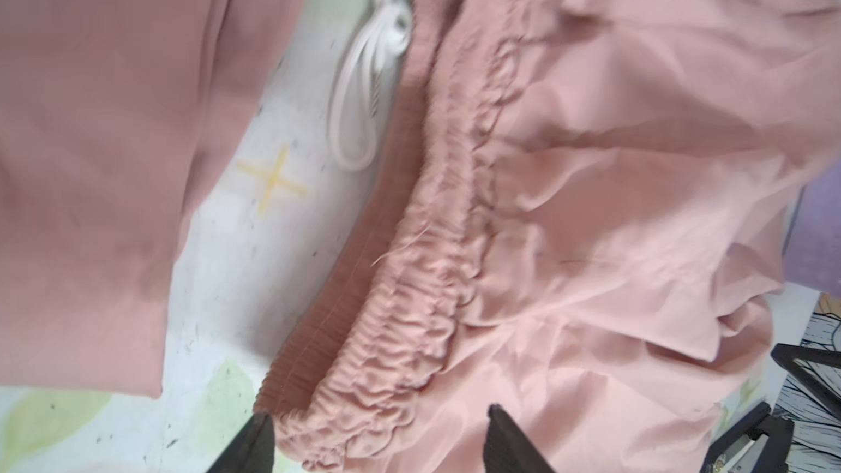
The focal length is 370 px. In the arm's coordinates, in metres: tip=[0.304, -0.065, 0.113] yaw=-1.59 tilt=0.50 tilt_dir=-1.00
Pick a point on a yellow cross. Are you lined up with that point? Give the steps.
Yellow cross: at (272, 177)
Going straight down, the gripper lands at: (293, 295)
Error right in the picture ≈ -0.008 m
Error up in the picture ≈ 0.056 m
Picture right, in the arm's axes = (cos(yaw), sin(yaw)) = (cos(-1.59), sin(-1.59)) = (-0.019, -1.000)
Picture up, in the arm's axes = (-sin(yaw), cos(yaw)) = (1.000, -0.019)
Move = error right × picture right + error up × picture up = -0.008 × (-0.019, -1.000) + 0.056 × (1.000, -0.019) = (0.056, 0.007) m
Goal = tip + move = (0.304, -0.065) + (0.056, 0.007) = (0.360, -0.058) m
Length of the move = √(0.056² + 0.007²) = 0.056 m
Lined up (within 0.02 m)? 0.056 ≥ 0.02, so no
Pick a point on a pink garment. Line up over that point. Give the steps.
Pink garment: at (632, 75)
Going straight down, the gripper lands at: (293, 295)
Error right in the picture ≈ 0.191 m
Error up in the picture ≈ 0.107 m
Picture right, in the arm's axes = (cos(yaw), sin(yaw)) = (cos(-1.59), sin(-1.59)) = (-0.019, -1.000)
Picture up, in the arm's axes = (-sin(yaw), cos(yaw)) = (1.000, -0.019)
Move = error right × picture right + error up × picture up = 0.191 × (-0.019, -1.000) + 0.107 × (1.000, -0.019) = (0.103, -0.193) m
Goal = tip + move = (0.304, -0.065) + (0.103, -0.193) = (0.407, -0.258) m
Length of the move = √(0.103² + (-0.193)²) = 0.219 m
Lined up before the move (within 0.02 m)? 0.219 ≥ 0.02, so no
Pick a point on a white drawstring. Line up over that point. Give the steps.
White drawstring: at (381, 41)
Going straight down, the gripper lands at: (293, 295)
Error right in the picture ≈ 0.047 m
Error up in the picture ≈ 0.115 m
Picture right, in the arm's axes = (cos(yaw), sin(yaw)) = (cos(-1.59), sin(-1.59)) = (-0.019, -1.000)
Picture up, in the arm's axes = (-sin(yaw), cos(yaw)) = (1.000, -0.019)
Move = error right × picture right + error up × picture up = 0.047 × (-0.019, -1.000) + 0.115 × (1.000, -0.019) = (0.114, -0.049) m
Goal = tip + move = (0.304, -0.065) + (0.114, -0.049) = (0.418, -0.114) m
Length of the move = √(0.114² + (-0.049)²) = 0.124 m
Lined up before the move (within 0.02 m)? 0.124 ≥ 0.02, so no
